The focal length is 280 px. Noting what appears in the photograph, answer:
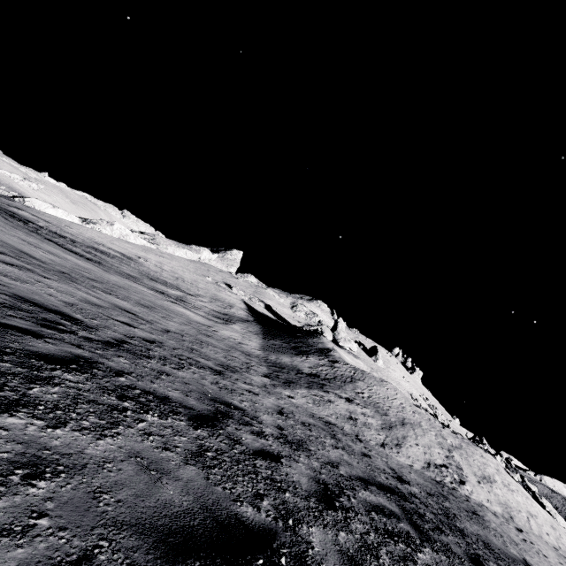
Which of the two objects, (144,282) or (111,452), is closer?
(111,452)

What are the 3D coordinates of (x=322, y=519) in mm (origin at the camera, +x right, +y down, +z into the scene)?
(467, 2807, 3357)

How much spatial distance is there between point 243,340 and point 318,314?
1422 inches

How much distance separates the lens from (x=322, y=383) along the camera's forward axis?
1545 cm

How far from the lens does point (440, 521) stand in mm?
6301

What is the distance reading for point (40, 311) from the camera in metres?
5.41

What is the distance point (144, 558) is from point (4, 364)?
2.53 meters

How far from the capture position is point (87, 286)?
33.0 feet

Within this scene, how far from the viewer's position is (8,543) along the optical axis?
1.37m

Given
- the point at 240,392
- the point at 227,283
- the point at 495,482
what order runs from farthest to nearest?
1. the point at 227,283
2. the point at 495,482
3. the point at 240,392

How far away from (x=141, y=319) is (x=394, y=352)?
3069 inches

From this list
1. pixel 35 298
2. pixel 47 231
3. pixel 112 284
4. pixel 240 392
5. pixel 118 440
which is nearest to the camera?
pixel 118 440

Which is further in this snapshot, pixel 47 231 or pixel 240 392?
pixel 47 231

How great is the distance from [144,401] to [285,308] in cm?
4444

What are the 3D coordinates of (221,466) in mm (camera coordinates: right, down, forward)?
(-717, 2142, 3303)

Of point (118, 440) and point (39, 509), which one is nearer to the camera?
point (39, 509)

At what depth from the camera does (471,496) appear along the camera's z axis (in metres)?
11.5

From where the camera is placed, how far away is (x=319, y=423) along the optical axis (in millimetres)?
9586

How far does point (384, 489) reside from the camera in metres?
6.37

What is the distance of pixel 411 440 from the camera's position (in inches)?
532

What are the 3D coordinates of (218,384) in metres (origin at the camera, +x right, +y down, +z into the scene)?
(-1.67, 2.64, 7.39)

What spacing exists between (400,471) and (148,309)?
440 inches

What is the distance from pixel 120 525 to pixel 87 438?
3.20ft
